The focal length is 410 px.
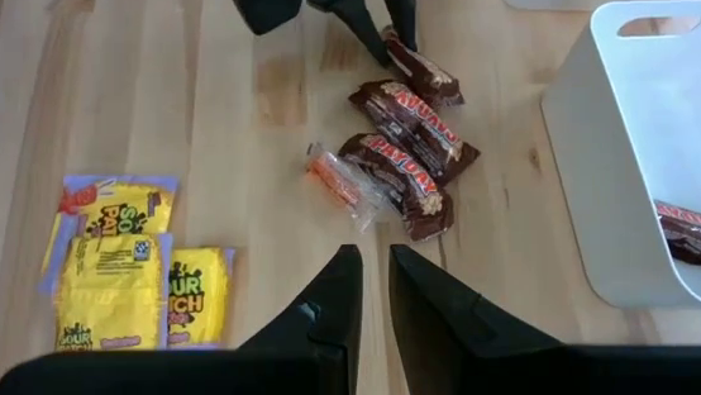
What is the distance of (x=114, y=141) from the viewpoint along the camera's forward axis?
0.988 feet

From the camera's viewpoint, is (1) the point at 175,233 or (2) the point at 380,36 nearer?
(1) the point at 175,233

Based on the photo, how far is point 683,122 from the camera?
32.9 centimetres

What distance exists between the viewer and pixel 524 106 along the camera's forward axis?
331mm

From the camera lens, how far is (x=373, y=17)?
35.6 cm

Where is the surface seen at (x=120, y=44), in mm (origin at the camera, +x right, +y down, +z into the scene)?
(-188, -125, 331)

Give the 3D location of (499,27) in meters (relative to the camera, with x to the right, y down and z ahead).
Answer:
(0.129, -0.148, 0.357)

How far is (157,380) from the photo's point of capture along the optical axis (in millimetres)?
34

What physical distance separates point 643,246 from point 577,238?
0.07 meters

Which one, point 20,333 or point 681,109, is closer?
point 20,333

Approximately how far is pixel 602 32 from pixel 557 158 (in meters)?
0.09

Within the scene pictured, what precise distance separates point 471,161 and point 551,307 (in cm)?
11.3

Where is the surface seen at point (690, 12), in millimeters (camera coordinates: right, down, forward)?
(228, -124, 276)

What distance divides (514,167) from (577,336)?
0.12m

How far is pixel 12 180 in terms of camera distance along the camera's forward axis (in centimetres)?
28.6

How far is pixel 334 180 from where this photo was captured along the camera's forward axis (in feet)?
0.93

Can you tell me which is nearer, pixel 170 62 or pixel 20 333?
pixel 20 333

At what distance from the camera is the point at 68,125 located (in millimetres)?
303

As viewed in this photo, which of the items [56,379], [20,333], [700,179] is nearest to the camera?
[56,379]

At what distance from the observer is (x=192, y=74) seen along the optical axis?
32.5 cm

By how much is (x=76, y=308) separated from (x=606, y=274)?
33.2 cm

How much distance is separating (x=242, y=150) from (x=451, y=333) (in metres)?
0.26

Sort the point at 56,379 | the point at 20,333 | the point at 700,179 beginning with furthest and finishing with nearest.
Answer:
the point at 700,179 > the point at 20,333 > the point at 56,379
